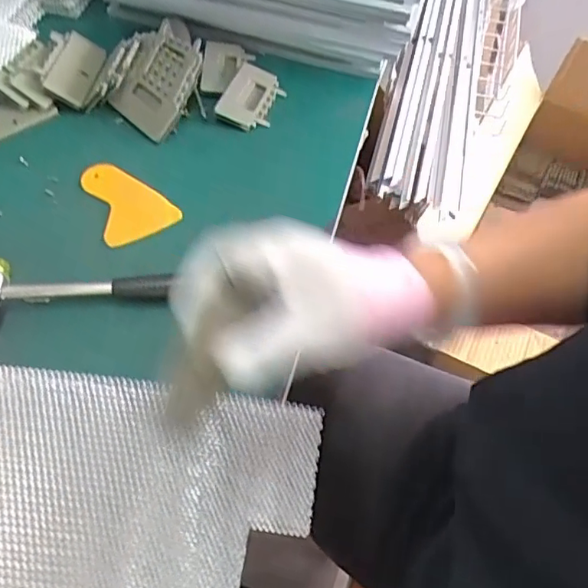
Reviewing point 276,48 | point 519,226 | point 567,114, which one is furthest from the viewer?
point 519,226

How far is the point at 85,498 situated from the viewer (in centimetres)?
38.6

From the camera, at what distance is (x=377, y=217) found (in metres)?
1.186

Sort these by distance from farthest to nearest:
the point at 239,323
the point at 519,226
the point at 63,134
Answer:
the point at 519,226
the point at 63,134
the point at 239,323

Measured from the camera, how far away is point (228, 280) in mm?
310

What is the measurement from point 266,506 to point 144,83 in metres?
0.430

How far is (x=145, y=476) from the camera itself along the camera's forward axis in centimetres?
39.8

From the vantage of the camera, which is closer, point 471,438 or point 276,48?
point 471,438

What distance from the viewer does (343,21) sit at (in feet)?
1.946

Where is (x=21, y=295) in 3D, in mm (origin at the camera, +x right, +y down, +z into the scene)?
(-220, 1, 458)

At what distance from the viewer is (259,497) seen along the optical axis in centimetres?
39.6

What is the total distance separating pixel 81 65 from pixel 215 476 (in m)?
0.453

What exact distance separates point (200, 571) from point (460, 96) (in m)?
0.989

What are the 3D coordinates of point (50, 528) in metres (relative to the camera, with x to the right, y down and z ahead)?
(-0.161, 0.155, 0.374)

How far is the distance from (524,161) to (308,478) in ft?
3.299

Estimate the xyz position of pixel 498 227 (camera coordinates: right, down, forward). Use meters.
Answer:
(0.461, -0.150, 1.281)

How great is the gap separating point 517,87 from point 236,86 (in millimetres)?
699

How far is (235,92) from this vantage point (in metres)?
0.586

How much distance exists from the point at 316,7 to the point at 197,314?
431 mm

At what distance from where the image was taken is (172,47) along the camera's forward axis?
1.980ft

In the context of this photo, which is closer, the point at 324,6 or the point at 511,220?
the point at 324,6

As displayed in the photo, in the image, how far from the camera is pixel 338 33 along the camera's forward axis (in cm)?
60.7

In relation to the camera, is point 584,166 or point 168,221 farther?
point 584,166
